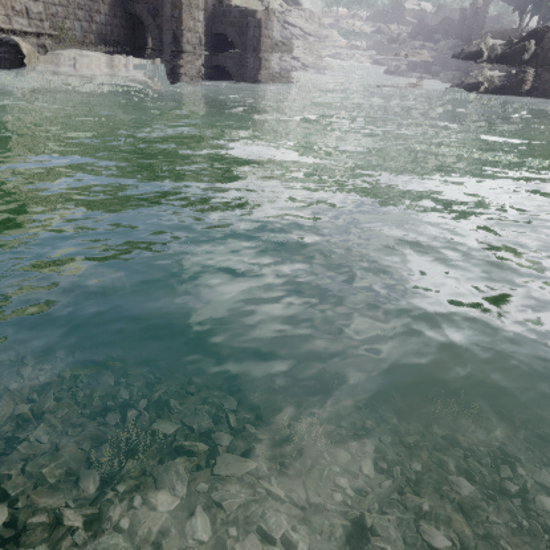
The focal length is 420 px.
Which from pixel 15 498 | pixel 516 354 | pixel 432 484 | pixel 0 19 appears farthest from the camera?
pixel 0 19

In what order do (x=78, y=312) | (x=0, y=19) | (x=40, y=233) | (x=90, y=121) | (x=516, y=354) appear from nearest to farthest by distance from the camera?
(x=78, y=312)
(x=516, y=354)
(x=40, y=233)
(x=90, y=121)
(x=0, y=19)

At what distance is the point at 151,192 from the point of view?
651 cm

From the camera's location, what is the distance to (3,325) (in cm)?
326

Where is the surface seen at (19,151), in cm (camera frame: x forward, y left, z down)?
(686, 423, -202)

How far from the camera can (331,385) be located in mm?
3225

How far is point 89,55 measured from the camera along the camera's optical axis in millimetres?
12326

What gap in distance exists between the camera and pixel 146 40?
22.2 metres

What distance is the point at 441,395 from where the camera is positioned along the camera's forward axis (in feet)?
10.6

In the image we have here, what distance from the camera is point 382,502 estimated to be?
238cm

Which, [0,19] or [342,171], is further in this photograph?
[0,19]

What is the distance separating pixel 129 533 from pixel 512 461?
92.8 inches

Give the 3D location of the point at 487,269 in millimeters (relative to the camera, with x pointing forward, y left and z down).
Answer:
(5723, -2762, -58)

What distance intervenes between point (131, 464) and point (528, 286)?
500 cm

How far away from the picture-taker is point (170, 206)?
609cm

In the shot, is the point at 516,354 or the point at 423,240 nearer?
the point at 516,354

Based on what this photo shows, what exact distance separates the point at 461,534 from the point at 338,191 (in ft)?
21.3

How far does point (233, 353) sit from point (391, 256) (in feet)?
10.3

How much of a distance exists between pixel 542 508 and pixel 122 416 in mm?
2565

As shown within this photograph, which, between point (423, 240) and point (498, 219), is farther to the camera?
point (498, 219)

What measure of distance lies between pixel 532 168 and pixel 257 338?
10900 mm

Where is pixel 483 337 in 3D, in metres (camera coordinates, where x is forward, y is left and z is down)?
(4.13, -1.97, 0.60)

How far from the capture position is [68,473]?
88.8 inches
